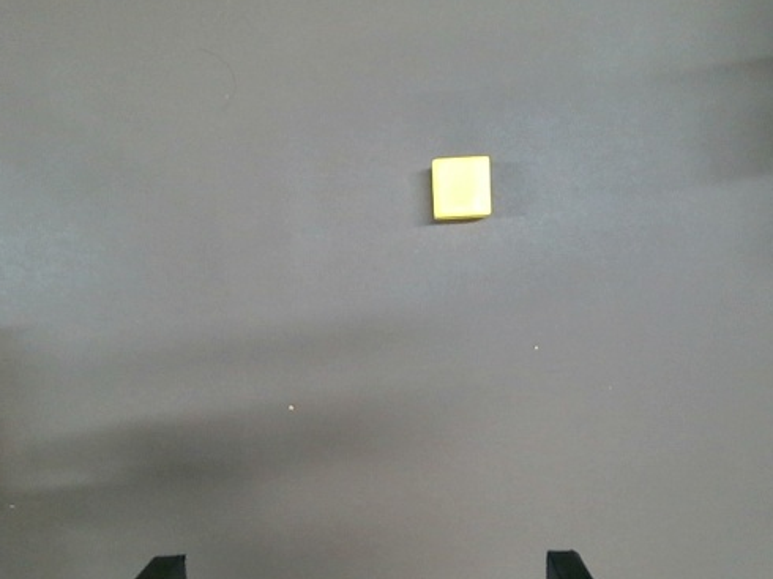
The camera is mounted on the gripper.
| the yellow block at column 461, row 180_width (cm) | 4.8 |
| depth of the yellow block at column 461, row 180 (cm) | 51.4 |
